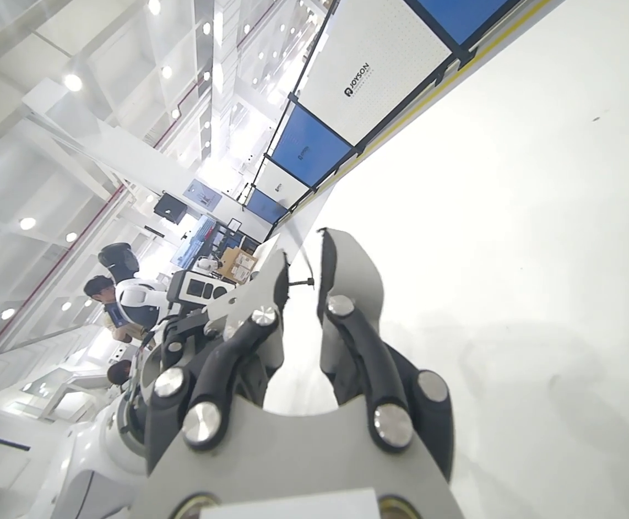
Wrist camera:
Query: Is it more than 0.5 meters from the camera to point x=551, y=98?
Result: no
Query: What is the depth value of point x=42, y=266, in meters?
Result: 4.33 meters
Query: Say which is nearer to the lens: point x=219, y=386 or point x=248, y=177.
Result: point x=219, y=386
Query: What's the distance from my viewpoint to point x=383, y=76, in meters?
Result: 2.14 meters
